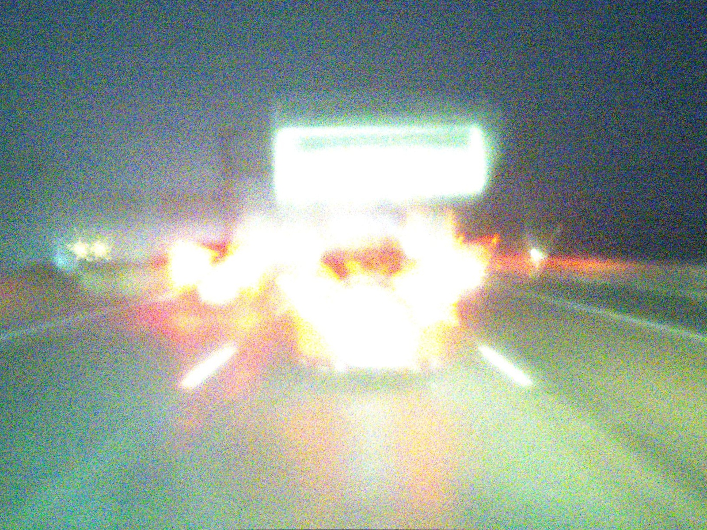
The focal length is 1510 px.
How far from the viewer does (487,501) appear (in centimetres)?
901

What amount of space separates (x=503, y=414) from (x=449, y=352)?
209 centimetres

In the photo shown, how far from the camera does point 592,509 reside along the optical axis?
892 centimetres

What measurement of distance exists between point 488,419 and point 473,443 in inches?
60.5

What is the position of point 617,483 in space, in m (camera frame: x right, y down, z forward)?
(1.71, 1.40, 9.80)

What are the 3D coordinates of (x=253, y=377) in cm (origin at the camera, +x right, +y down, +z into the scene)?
(-98, 110, 1483)

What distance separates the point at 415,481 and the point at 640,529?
1.87 m

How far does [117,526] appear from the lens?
8.10 meters

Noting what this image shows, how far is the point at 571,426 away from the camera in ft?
42.0

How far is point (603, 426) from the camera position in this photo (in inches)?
511

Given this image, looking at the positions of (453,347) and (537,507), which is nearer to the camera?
(537,507)

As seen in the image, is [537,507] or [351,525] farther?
[537,507]

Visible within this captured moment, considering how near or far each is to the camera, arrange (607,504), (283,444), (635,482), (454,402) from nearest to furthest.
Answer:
1. (607,504)
2. (635,482)
3. (283,444)
4. (454,402)

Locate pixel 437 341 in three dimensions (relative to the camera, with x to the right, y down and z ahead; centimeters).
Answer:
(83, 75, 1500)

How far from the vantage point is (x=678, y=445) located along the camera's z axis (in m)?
11.7

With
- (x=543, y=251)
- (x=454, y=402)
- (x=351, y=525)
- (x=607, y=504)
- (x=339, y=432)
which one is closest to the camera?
(x=351, y=525)

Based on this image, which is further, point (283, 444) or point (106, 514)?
point (283, 444)

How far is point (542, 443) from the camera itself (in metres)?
12.0

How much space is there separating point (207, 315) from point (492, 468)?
75.1 feet

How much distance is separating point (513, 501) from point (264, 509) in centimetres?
150

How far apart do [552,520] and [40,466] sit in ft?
12.3

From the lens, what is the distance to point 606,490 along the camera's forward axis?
9483 mm

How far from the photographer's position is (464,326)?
15.1 meters
